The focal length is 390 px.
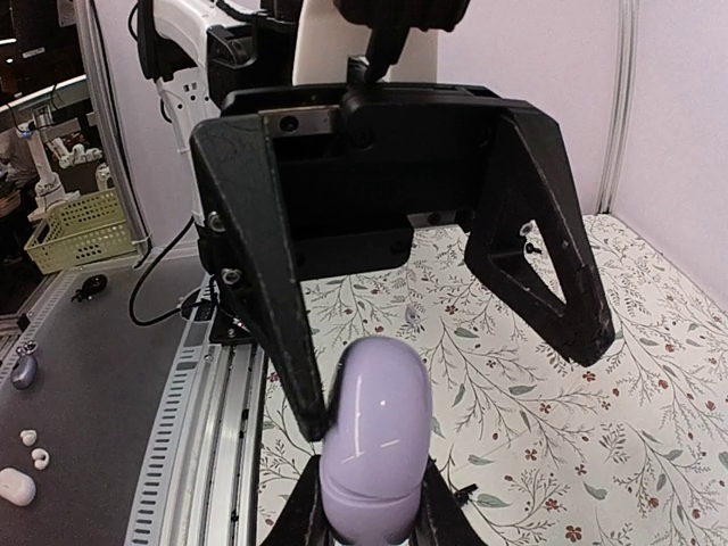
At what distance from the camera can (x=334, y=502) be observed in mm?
63

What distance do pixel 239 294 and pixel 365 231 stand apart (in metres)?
0.05

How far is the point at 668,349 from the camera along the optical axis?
1.329 feet

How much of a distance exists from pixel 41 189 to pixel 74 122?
49.9cm

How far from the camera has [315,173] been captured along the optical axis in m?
0.12

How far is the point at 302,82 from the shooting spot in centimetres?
11.8

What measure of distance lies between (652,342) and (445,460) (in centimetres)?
33.6

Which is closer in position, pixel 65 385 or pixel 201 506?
pixel 201 506

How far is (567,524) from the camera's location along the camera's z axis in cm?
25.9

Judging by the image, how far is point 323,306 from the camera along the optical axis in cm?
54.6

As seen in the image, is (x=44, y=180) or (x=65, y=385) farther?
(x=44, y=180)

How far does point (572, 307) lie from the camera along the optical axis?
0.307 feet

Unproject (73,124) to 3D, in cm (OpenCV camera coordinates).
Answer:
(-62.9, -31.4, 63.0)

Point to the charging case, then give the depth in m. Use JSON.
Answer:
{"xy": [373, 432], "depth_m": 0.068}

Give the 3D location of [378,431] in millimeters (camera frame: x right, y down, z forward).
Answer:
(2, 30, 68)

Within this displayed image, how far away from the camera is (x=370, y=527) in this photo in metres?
0.06

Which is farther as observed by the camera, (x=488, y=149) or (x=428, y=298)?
(x=428, y=298)

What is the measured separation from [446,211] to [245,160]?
88 mm
